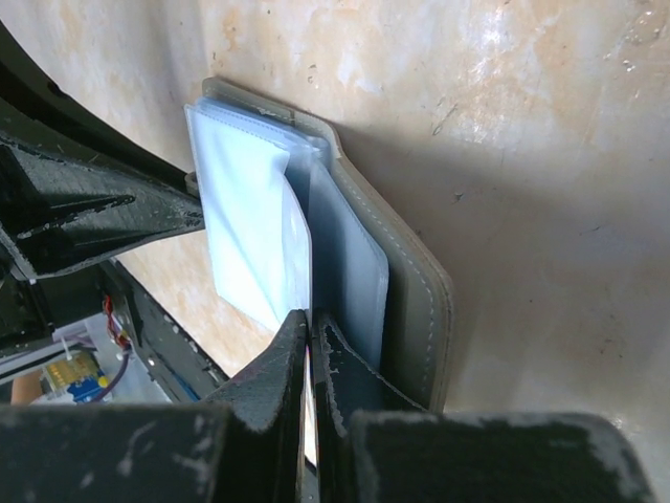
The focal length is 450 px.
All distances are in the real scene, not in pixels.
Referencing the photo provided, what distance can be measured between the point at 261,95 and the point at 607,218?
0.121 meters

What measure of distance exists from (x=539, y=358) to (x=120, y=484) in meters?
0.105

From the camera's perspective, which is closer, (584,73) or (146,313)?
(584,73)

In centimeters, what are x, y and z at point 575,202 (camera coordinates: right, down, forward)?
(4.9, -1.0, 9.3)

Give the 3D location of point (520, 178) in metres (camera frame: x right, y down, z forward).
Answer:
(0.041, -0.016, 0.100)

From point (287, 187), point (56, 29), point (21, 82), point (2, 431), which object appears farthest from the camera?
point (56, 29)

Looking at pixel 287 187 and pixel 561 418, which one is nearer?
pixel 561 418

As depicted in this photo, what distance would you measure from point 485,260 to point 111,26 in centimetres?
25.3

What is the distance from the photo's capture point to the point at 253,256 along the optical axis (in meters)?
0.183

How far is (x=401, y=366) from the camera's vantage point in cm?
13.1

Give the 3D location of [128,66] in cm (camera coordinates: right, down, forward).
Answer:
(-11.8, -10.5, 25.4)

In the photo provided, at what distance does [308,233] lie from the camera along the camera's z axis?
0.136 meters

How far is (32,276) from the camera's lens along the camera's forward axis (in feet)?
0.630

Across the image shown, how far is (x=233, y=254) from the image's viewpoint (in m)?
0.194

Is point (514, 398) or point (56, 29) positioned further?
point (56, 29)

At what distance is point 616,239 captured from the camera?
0.293 ft

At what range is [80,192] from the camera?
0.602 ft

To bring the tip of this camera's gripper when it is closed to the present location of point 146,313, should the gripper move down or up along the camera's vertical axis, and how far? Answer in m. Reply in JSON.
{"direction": "down", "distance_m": 0.038}

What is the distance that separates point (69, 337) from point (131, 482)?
3.032 ft

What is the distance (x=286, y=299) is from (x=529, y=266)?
3.56 inches

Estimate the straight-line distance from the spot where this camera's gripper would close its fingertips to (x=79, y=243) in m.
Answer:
0.121

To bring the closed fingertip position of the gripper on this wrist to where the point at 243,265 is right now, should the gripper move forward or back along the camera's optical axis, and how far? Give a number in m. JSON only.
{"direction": "forward", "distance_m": 0.044}

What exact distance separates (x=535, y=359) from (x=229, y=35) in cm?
14.9

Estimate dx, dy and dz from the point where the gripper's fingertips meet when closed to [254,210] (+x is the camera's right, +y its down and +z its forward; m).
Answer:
(-0.022, -0.037, 0.021)

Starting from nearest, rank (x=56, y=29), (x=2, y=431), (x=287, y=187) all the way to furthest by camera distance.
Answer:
1. (x=2, y=431)
2. (x=287, y=187)
3. (x=56, y=29)

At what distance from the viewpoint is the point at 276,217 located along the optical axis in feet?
0.527

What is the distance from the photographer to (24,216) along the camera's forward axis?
0.601 ft
